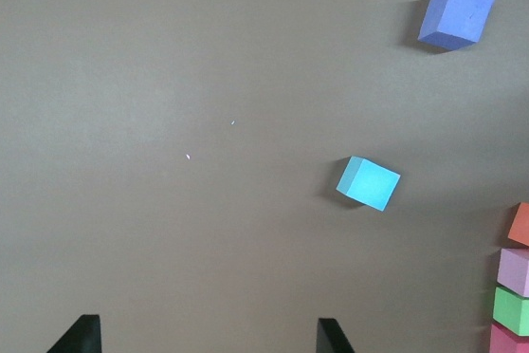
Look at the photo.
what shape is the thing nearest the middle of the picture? it's shaped like a cube.
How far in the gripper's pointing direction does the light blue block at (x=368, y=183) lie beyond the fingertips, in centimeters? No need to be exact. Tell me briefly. Approx. 38 cm.
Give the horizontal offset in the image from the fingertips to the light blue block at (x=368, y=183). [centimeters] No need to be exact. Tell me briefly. Maybe 21 cm to the right.
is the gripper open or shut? it's open, with a wide gap between the fingers.
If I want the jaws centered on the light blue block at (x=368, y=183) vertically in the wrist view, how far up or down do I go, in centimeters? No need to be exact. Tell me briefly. Estimate: 5 cm up.
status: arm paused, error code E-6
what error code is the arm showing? it's E-6
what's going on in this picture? a few colourful blocks are sitting on a plain grey-brown surface, with two dark gripper fingers poking in at the bottom edge.
